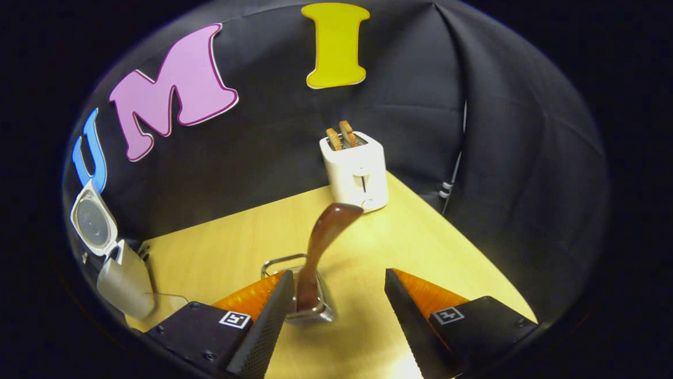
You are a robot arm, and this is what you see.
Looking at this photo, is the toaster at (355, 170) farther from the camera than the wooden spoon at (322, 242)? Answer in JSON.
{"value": true}
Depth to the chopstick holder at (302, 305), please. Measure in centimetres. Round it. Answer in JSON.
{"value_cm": 17}
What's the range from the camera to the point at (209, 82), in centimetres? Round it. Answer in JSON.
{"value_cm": 25}
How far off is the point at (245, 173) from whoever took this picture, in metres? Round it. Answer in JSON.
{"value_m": 0.46}
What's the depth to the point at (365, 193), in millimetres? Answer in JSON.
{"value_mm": 391}
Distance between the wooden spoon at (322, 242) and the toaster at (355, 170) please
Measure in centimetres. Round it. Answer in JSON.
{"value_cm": 23}
